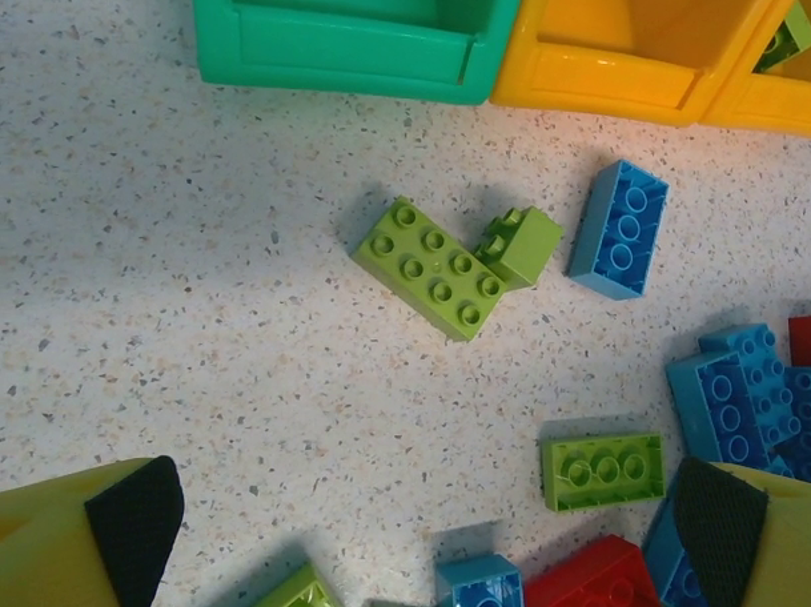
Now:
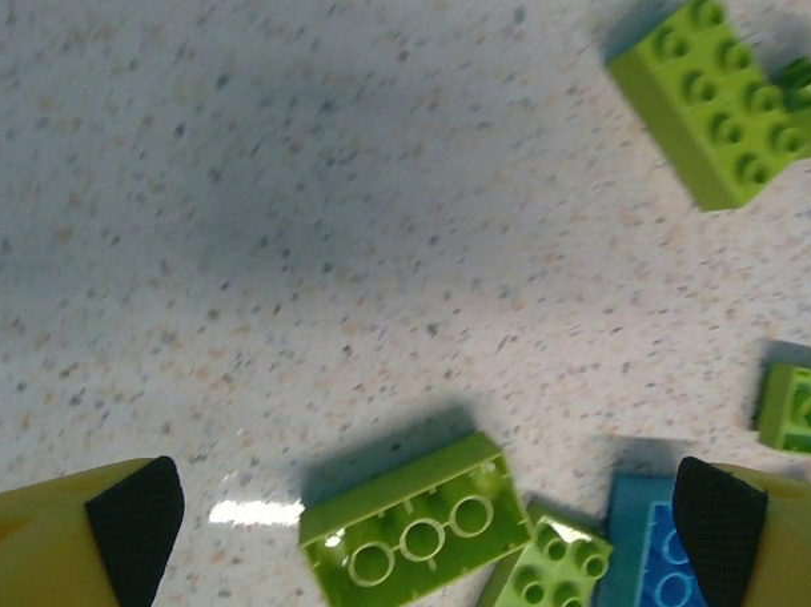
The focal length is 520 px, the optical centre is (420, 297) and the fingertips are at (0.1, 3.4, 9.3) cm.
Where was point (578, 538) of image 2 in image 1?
out of view
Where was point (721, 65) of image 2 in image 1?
[424, 247]
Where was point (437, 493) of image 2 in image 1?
out of view
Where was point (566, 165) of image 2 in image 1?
[337, 335]
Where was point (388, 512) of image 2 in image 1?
out of view
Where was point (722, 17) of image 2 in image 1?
[416, 215]
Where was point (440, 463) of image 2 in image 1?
[273, 602]
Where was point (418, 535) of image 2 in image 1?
out of view
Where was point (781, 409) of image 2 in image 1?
[552, 478]
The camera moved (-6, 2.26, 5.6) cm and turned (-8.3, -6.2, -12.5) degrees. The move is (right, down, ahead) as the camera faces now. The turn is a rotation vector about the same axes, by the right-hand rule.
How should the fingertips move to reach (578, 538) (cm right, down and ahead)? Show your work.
In image 1: out of view, so can't triangulate
Depth ~ 17.6 cm
Right of the camera = (x - centre x) * depth / focal length = (578 - 420) * 17.6 / 520 = 5.3 cm
Down from the camera = (y - centre y) * depth / focal length = (538 - 297) * 17.6 / 520 = 8.2 cm
Offset = (right, down, depth) - fingertips = (5.3, 8.2, 17.6) - (0.1, 3.4, 9.3) = (5.2, 4.8, 8.3) cm
Between the fingers? no
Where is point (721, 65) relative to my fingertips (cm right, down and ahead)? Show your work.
In image 1: (424, 247)
Lens distortion: small
Corrected for the turn = (424, 247) rotated by (8.3, 6.2, 12.5) degrees = (500, 178)
Disparity in x = 500 - 721 = -221 px
Pixels from centre = 500 - 420 = 80 px
Depth = (focal length * move right - pixels from centre * move ahead) / disparity = (520 * (-6) - 80 * 5.6) / (-221) = (-3120 - 448) / (-221) = -3568 / (-221) = 16.1 cm
Right of the camera = (x - centre x) * depth / focal length = (721 - 420) * 16.1 / 520 = 9.3 cm
Down from the camera = (y - centre y) * depth / focal length = (65 - 297) * 16.1 / 520 = -7.2 cm
Offset = (right, down, depth) - fingertips = (9.3, -7.2, 16.1) - (0.1, 3.4, 9.3) = (9.2, -10.6, 6.8) cm
Between the fingers? no
